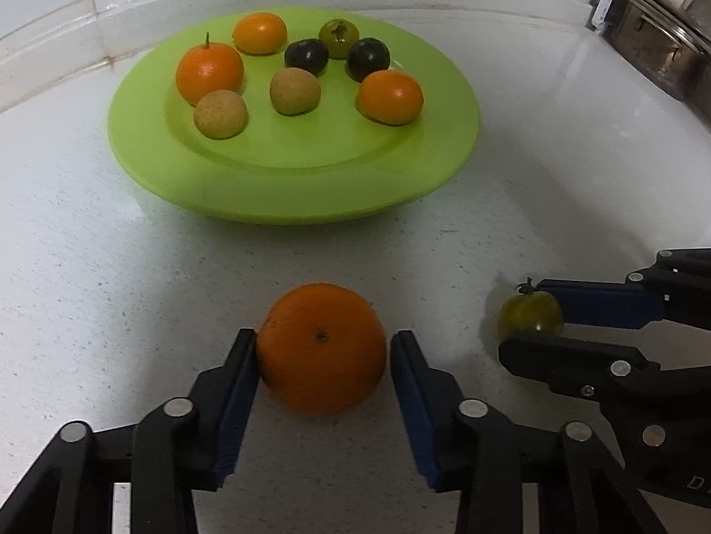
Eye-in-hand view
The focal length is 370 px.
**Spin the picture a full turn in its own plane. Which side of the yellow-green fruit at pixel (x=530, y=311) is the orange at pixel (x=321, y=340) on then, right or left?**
Left

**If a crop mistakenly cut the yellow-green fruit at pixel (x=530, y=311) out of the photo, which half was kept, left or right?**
Left

